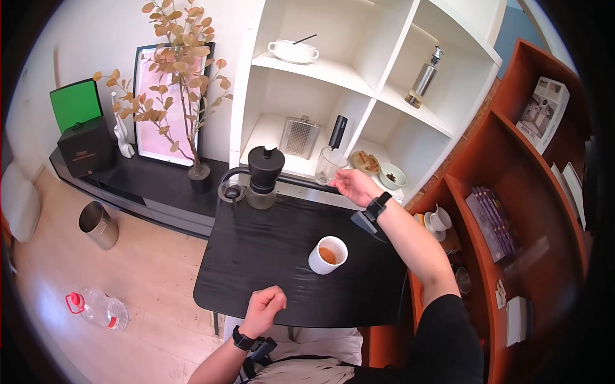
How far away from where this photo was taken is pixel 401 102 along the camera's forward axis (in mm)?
523

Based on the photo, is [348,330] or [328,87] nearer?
[348,330]

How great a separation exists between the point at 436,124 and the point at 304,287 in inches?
25.41

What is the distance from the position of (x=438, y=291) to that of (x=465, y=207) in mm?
373

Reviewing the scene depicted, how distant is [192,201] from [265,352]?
791mm

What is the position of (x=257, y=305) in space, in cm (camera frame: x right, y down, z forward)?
(-8.2, 23.2, 32.8)

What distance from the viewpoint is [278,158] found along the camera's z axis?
48.1cm

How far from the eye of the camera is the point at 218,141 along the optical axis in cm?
91.4

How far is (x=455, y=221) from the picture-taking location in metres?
0.63

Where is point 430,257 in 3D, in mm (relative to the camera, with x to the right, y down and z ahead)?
(258, 140, 307)

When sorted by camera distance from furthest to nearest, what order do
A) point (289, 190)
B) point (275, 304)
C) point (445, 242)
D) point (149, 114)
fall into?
1. point (289, 190)
2. point (445, 242)
3. point (149, 114)
4. point (275, 304)

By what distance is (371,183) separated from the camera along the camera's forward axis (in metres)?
0.43

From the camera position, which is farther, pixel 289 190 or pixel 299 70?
pixel 289 190

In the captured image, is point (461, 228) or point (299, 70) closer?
point (299, 70)

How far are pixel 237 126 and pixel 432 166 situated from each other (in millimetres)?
699

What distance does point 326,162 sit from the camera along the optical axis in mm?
568

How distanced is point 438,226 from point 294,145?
2.096 ft

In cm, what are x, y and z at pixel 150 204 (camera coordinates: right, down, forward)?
(-82.4, 9.5, 85.7)

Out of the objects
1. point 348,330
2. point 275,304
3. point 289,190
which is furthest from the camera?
point 289,190

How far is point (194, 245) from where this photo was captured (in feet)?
3.37

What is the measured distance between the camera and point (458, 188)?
51.8 cm

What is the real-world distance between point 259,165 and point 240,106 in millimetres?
199

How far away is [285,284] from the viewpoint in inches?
17.65
